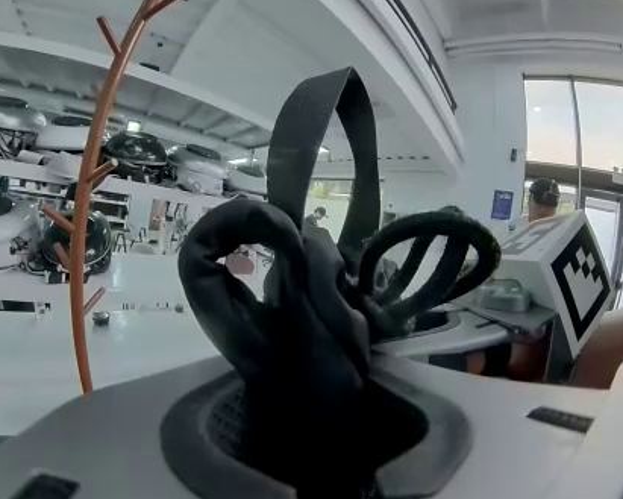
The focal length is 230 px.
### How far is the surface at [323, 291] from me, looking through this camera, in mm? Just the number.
82

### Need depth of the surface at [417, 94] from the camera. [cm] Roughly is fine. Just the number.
192

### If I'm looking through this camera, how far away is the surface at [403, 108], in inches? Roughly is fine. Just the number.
79

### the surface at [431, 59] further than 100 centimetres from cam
Yes.

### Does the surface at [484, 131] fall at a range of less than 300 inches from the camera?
Yes.

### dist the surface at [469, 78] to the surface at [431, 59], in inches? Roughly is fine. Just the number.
64

